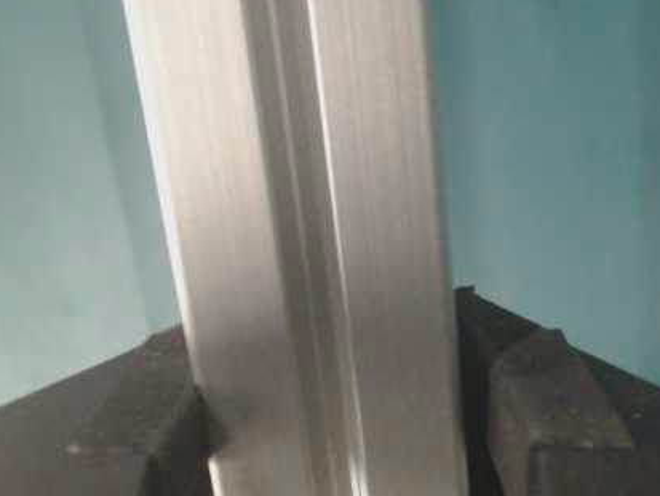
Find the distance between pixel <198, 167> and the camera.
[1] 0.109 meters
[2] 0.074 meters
1
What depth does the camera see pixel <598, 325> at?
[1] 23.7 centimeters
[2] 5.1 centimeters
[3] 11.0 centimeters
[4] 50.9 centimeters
4
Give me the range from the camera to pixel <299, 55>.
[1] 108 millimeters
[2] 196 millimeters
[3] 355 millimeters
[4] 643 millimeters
1
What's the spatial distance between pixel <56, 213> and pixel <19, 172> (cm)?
2.6 centimeters.
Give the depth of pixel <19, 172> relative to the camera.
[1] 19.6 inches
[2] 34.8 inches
1
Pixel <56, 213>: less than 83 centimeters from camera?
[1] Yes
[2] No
1
